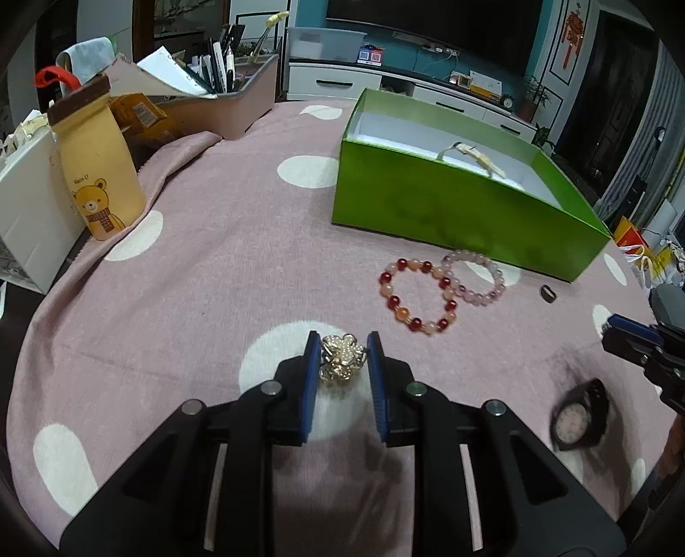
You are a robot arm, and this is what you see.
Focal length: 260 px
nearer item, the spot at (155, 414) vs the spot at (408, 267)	The spot at (155, 414)
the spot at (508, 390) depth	137 mm
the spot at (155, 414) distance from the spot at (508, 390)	217 mm
